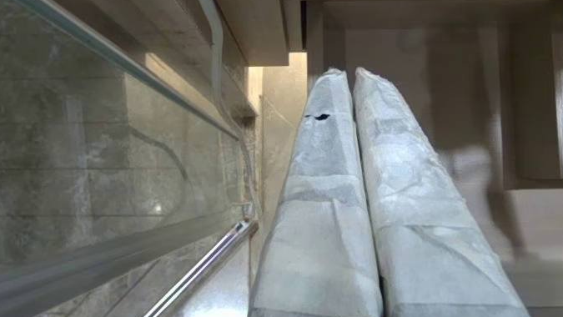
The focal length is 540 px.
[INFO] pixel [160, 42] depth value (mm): 410
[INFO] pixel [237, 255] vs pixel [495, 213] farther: pixel [237, 255]
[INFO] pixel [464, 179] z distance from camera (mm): 674
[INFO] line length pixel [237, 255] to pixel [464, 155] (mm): 431
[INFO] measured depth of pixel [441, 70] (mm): 679
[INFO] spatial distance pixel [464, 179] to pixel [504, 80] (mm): 135
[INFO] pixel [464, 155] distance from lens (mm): 674
